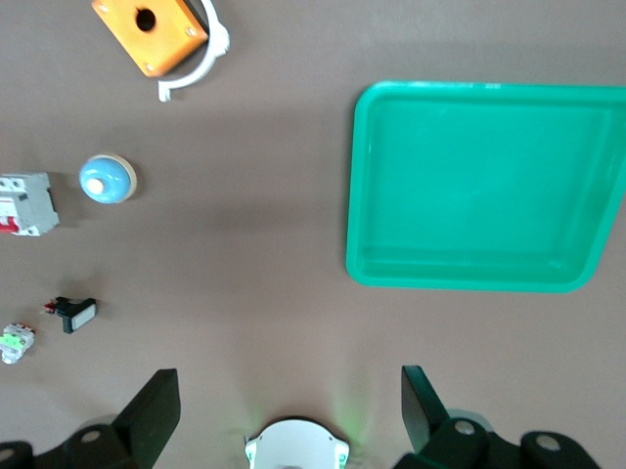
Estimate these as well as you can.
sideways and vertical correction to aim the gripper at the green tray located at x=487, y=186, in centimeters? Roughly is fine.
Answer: Jog 24 centimetres to the right and 9 centimetres up.
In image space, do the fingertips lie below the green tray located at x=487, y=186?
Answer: Yes.
